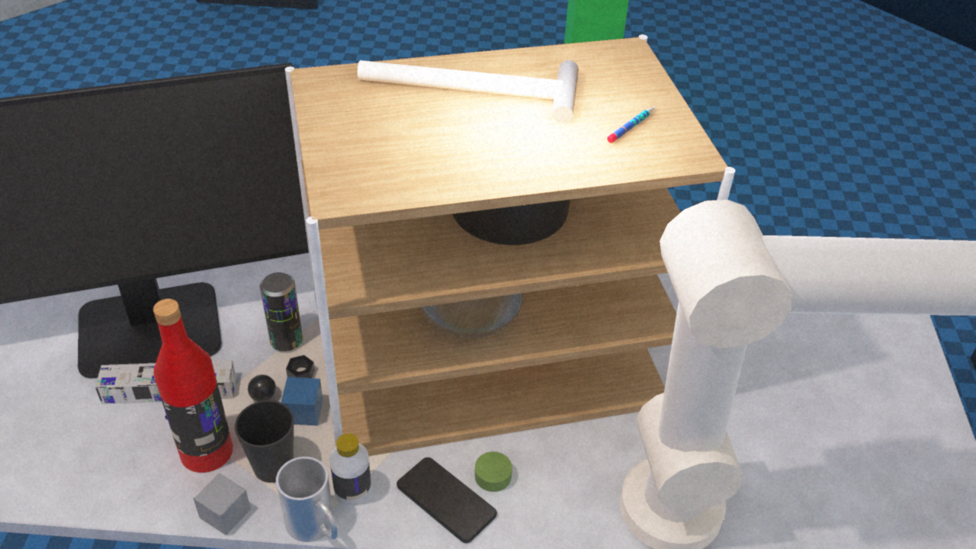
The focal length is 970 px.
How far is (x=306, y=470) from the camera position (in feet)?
4.311

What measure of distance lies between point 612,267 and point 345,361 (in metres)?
0.388

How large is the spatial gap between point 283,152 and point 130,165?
0.212 meters

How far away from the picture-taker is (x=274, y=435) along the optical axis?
1.401 m

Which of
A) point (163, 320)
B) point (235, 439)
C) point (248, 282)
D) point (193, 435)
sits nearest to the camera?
point (163, 320)

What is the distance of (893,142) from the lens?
3592mm

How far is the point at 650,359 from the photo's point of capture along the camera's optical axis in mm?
1556

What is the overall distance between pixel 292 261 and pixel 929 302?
1060mm

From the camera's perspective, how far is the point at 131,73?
3.762 meters

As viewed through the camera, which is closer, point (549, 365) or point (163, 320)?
point (163, 320)

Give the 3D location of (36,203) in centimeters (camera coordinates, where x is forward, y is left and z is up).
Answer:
(136.3, 63.4, 10.0)

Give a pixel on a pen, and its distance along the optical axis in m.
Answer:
[629,125], 1.233 m

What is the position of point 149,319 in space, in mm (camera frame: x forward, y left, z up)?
(1581, 551, -74)

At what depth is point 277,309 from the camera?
58.67 inches

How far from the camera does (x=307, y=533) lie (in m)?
1.304

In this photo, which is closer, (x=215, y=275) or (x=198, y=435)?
(x=198, y=435)

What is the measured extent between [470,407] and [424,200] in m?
0.453

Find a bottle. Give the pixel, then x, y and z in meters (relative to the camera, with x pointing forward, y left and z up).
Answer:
(350,470), at (1.307, 0.185, -0.264)

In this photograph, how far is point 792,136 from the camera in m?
3.600
